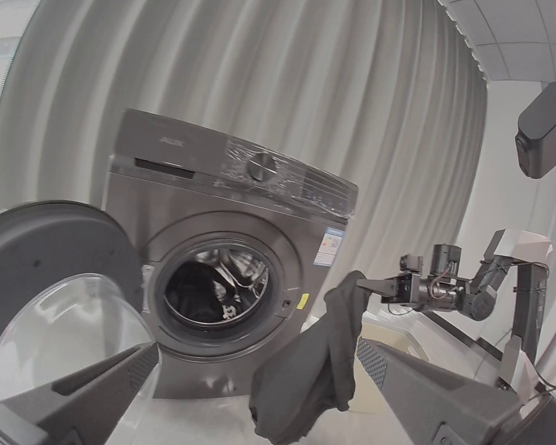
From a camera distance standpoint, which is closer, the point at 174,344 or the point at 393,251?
the point at 174,344

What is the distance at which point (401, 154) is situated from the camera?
3.897ft

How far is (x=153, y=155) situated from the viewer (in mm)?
337

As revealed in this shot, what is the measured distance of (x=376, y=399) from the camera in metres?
0.685

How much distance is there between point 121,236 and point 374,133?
3.978 ft

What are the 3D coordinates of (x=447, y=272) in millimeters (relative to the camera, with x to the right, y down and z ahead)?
(317, 86, 334)

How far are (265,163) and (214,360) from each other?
566 mm

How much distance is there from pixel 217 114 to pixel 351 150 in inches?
26.33

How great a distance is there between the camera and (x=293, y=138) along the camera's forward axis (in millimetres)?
916

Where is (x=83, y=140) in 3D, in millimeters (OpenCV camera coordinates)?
(-669, -306, 538)

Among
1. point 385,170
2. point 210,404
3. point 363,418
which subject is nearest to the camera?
point 210,404

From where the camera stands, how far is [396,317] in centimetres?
177.0

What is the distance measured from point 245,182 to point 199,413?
748 mm

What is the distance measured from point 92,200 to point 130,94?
16.22 inches

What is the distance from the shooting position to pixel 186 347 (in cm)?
49.5

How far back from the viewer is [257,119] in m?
0.829

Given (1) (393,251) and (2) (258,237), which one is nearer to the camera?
(2) (258,237)

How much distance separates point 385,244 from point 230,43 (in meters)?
1.396

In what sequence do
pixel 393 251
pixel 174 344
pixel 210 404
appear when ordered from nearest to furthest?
pixel 174 344
pixel 210 404
pixel 393 251

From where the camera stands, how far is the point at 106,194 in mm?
324

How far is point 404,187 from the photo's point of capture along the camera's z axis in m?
1.280

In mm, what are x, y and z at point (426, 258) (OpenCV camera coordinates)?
(1326, 299, 1690)
